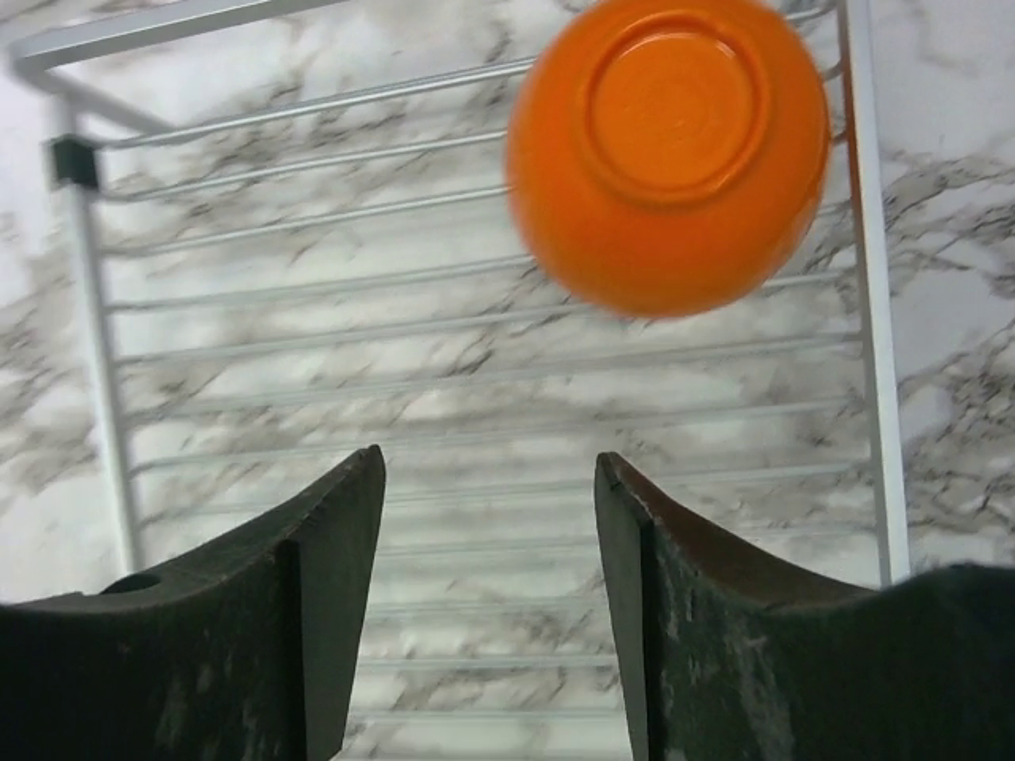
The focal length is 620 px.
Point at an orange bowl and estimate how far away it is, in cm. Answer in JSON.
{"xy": [671, 135], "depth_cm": 17.7}
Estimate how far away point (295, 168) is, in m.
0.301
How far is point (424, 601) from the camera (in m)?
0.308
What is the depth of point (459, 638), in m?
0.306
